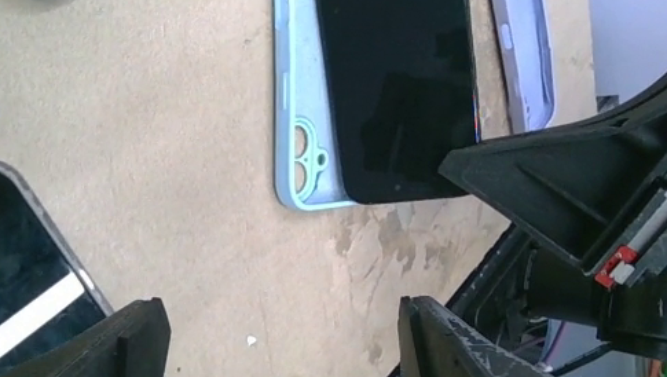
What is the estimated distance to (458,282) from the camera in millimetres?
441

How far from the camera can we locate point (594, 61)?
0.68 metres

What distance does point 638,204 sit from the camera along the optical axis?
256 millimetres

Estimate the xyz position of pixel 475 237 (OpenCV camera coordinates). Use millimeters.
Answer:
(108, 38, 455)

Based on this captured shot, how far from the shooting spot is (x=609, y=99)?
2.281ft

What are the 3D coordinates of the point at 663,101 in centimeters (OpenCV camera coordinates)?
(13.8, -3.6, 25.3)

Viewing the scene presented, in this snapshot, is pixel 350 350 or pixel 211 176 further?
pixel 350 350

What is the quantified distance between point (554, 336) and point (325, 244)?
338mm

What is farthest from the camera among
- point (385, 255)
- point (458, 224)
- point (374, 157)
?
point (458, 224)

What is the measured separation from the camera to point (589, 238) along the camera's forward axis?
0.893ft

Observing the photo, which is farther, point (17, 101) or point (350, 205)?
point (350, 205)

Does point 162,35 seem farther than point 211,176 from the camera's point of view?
No

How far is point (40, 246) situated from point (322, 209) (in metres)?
0.15

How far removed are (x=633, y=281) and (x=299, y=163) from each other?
161mm

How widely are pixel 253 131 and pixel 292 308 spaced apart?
93 millimetres

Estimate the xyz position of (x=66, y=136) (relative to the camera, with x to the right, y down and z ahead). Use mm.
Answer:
(-94, -18, 205)

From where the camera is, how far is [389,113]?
0.976 ft

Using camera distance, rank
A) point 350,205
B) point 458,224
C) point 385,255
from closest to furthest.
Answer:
point 350,205 → point 385,255 → point 458,224

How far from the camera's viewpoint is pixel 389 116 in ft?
0.98

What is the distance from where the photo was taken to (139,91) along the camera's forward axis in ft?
0.74

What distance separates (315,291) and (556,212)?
0.13 meters

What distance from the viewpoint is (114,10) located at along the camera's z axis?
0.712 feet

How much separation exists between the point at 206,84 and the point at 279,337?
13.0cm
